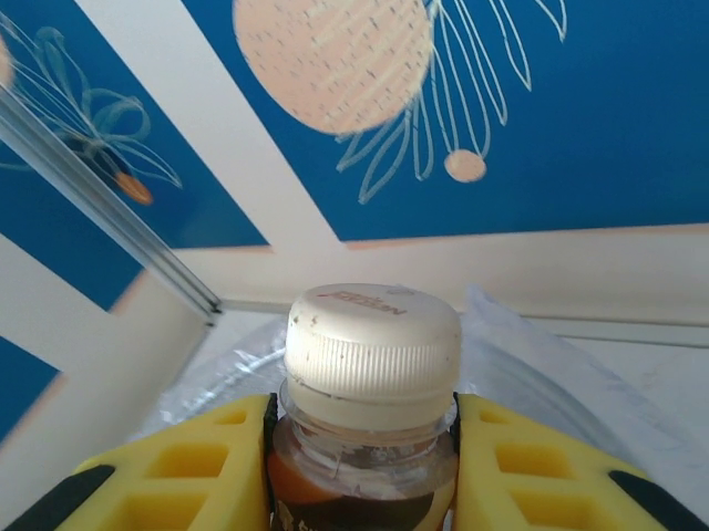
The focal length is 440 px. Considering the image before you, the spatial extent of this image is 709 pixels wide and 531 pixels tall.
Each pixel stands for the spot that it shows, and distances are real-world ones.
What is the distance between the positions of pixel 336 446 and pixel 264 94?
40.2 cm

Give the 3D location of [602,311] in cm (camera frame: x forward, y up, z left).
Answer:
(46.9, -5.0, -27.1)

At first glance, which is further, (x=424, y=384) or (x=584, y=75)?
(x=584, y=75)

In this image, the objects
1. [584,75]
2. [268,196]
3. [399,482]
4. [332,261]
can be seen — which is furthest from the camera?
[332,261]

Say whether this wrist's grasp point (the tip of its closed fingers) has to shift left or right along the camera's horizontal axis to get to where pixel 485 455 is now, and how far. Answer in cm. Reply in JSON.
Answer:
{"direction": "right", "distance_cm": 1.9}

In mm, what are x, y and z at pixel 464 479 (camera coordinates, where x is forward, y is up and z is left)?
(61, -30, -16)

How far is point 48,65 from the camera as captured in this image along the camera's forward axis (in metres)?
0.50

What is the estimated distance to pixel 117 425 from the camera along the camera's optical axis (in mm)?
718

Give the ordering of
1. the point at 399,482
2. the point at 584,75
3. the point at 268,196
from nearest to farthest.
1. the point at 399,482
2. the point at 584,75
3. the point at 268,196

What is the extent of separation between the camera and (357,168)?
1.454 ft

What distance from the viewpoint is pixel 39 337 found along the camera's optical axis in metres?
0.63

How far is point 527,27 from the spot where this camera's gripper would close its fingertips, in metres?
0.29

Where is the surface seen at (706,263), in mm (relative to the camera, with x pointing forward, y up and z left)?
(372, 1, -305)

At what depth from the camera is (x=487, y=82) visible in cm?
32.4

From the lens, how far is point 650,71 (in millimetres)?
278

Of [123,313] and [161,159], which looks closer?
[161,159]

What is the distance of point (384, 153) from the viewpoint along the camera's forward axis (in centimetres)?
41.4

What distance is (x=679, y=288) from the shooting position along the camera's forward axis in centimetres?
40.4

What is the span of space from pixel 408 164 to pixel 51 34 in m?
0.41

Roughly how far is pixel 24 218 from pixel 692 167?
0.78 metres

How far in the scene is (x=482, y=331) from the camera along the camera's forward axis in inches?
6.62

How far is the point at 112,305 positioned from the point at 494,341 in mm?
713

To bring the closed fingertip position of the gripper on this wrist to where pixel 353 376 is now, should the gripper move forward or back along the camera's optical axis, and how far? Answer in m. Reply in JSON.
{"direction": "back", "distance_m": 0.025}

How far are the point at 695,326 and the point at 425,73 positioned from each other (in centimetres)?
35.8

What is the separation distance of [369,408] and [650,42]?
31.2cm

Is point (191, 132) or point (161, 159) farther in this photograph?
point (161, 159)

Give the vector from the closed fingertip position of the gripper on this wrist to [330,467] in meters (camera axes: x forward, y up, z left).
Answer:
(-0.024, 0.001, 0.005)
